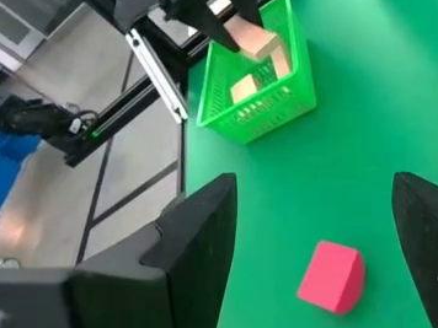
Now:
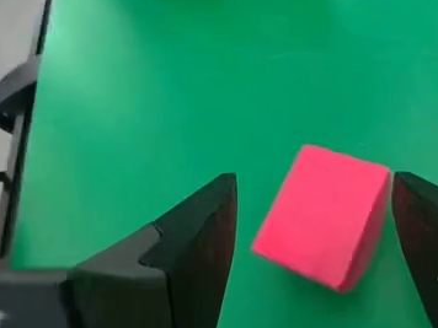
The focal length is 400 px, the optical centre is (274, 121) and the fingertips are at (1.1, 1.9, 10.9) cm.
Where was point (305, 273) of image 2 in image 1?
[322, 306]
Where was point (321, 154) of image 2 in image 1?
[328, 245]
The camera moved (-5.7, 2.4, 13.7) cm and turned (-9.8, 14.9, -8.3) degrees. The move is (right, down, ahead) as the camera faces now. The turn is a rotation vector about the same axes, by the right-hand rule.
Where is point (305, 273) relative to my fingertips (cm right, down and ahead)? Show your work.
In image 1: (322, 306)
Lens distortion: small
Corrected for the turn = (322, 306) rotated by (9.8, -14.9, 8.3) degrees = (197, 227)
Parallax in x = 197 - 305 = -108 px
Pixels from centre = 197 - 274 = -77 px
Depth = (focal length * move right - pixels from centre * move ahead) / parallax = (400 * (-5.7) - (-77) * 13.7) / (-108) = (-2280 - (-1054.9)) / (-108) = -1225.1 / (-108) = 11.3 cm
Right of the camera = (x - centre x) * depth / focal length = (305 - 274) * 11.3 / 400 = 0.9 cm
Down from the camera = (y - centre y) * depth / focal length = (273 - 121) * 11.3 / 400 = 4.3 cm
Offset = (right, down, depth) - fingertips = (0.9, 4.3, 11.3) - (1.1, 1.9, 10.9) = (-0.2, 2.4, 0.4) cm
Is that point where the fingertips would close? no
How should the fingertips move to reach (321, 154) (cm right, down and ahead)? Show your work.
In image 1: (328, 245)
Lens distortion: small
Corrected for the turn = (328, 245) rotated by (9.8, -14.9, 8.3) degrees = (210, 172)
Parallax in x = 210 - 321 = -111 px
Pixels from centre = 210 - 274 = -64 px
Depth = (focal length * move right - pixels from centre * move ahead) / parallax = (400 * (-5.7) - (-64) * 13.7) / (-111) = (-2280 - (-876.8)) / (-111) = -1403.2 / (-111) = 12.6 cm
Right of the camera = (x - centre x) * depth / focal length = (321 - 274) * 12.6 / 400 = 1.5 cm
Down from the camera = (y - centre y) * depth / focal length = (154 - 121) * 12.6 / 400 = 1.0 cm
Offset = (right, down, depth) - fingertips = (1.5, 1.0, 12.6) - (1.1, 1.9, 10.9) = (0.4, -0.9, 1.7) cm
Is that point where the fingertips would close? no
